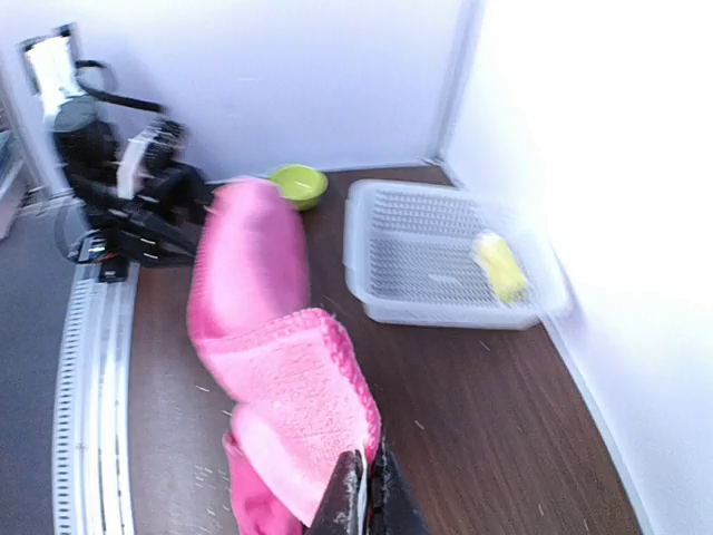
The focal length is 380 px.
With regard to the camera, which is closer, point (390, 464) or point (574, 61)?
point (390, 464)

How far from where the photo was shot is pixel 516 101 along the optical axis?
2.152ft

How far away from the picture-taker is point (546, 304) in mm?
528

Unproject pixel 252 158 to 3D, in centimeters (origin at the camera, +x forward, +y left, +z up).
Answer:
(84.1, 25.8, 25.0)

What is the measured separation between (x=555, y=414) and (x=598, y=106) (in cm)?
48.8

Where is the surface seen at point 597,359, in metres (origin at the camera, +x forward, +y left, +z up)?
(0.536, -0.395, -0.158)

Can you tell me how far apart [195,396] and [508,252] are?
22.12 inches

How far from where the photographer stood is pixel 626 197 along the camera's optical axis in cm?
45.7

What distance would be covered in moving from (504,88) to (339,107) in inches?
14.41

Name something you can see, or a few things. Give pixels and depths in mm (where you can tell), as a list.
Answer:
- towel (272, 368)
- lime-green bowl (298, 184): 754 mm

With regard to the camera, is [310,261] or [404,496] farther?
[310,261]

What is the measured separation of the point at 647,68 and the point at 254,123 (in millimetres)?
751

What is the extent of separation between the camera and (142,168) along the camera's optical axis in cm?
29.1

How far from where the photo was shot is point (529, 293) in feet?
2.017

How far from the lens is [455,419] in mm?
502

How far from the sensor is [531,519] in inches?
15.95

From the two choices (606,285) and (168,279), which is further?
(168,279)

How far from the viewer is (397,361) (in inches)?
21.82
